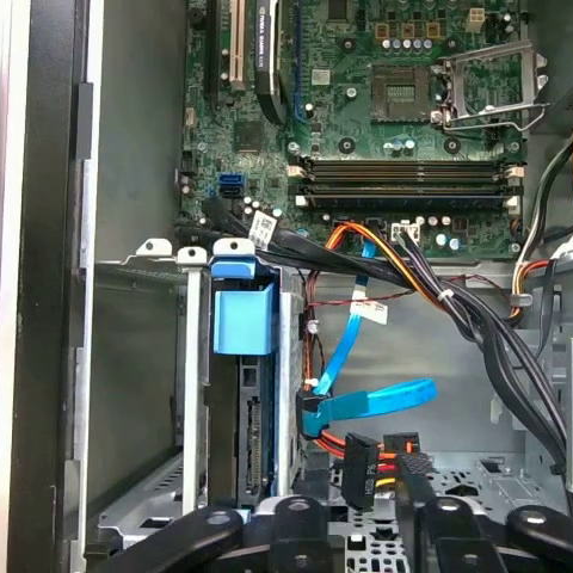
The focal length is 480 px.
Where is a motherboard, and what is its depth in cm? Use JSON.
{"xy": [314, 96], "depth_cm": 34.2}
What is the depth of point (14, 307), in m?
0.364
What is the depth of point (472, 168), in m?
0.327
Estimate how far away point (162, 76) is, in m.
0.302
